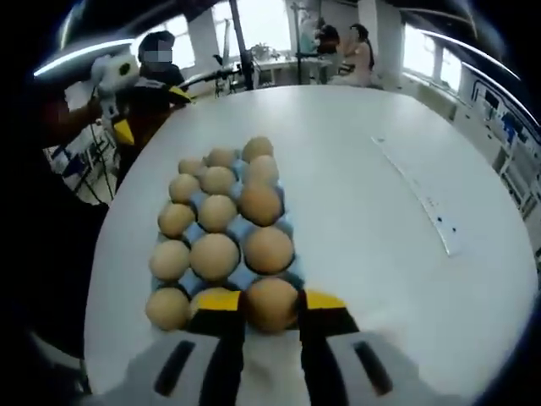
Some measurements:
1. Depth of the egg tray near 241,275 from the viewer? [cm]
13.2 cm.
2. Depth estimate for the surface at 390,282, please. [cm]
14.2 cm.
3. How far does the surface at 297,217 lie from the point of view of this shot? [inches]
8.1 in.
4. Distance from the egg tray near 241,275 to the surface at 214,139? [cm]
32.3 cm.
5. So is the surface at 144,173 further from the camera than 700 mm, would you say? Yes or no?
No.
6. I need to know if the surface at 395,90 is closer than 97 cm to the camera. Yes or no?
No.
